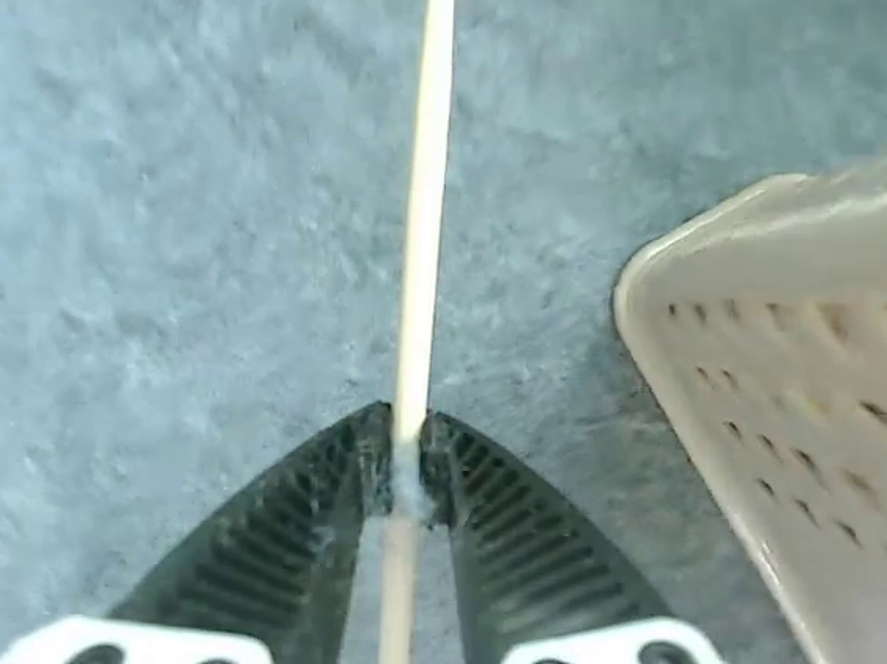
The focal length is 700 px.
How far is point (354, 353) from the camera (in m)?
0.192
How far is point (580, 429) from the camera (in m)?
0.196
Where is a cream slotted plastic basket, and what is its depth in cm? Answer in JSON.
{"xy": [772, 320], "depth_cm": 12.1}
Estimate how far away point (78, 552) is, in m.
0.186
